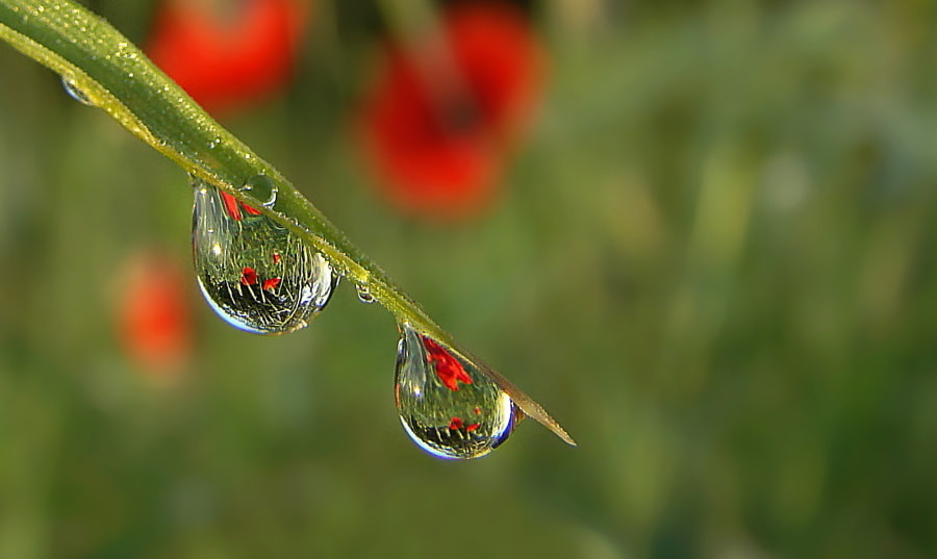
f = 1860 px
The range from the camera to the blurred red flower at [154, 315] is 744 mm.
